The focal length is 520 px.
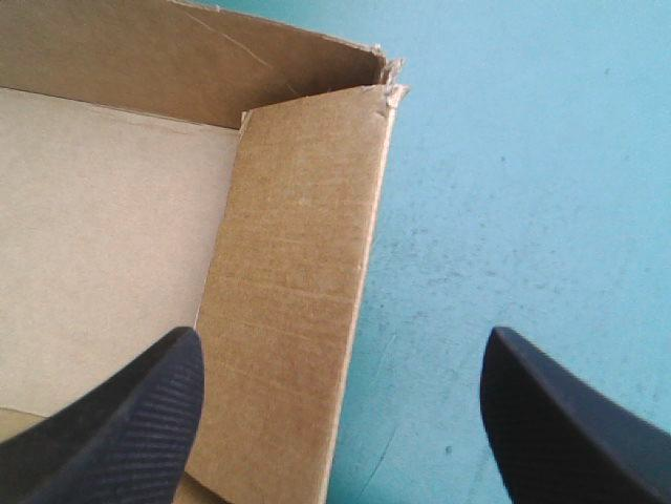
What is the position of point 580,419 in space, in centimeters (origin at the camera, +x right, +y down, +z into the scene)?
(3.8, 3.0, 8.1)

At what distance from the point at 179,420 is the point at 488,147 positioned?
262 mm

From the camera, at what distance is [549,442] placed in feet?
0.29

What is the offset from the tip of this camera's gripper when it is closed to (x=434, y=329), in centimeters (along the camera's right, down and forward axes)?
(5.7, 2.7, 17.9)

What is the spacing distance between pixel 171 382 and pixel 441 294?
0.737 feet

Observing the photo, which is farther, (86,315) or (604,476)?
(86,315)

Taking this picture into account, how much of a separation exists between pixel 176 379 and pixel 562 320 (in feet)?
0.86

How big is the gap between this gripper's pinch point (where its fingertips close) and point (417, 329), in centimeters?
18.7

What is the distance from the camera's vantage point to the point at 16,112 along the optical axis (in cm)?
30.3

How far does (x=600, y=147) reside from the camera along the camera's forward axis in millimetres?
322

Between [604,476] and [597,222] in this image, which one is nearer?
[604,476]

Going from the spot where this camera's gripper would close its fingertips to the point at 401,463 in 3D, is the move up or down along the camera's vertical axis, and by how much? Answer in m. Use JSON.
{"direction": "down", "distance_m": 0.099}

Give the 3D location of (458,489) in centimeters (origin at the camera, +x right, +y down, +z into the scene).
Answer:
(6.9, 14.5, 29.0)

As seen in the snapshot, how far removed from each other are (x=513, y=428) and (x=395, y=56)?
10.45 inches

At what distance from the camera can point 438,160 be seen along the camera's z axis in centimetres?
31.6

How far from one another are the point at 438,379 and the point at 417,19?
22.0 centimetres

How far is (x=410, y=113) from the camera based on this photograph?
0.32 m

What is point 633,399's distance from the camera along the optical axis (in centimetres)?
30.1

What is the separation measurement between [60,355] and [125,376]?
0.23m

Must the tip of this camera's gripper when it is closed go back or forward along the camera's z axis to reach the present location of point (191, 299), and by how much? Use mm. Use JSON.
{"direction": "forward", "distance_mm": 172}

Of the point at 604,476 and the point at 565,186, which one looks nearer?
the point at 604,476

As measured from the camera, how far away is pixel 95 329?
0.29 meters

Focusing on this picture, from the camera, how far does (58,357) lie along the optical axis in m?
0.29

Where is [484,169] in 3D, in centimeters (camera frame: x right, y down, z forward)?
(9.2, -3.5, 31.6)

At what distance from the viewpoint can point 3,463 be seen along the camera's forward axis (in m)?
0.07
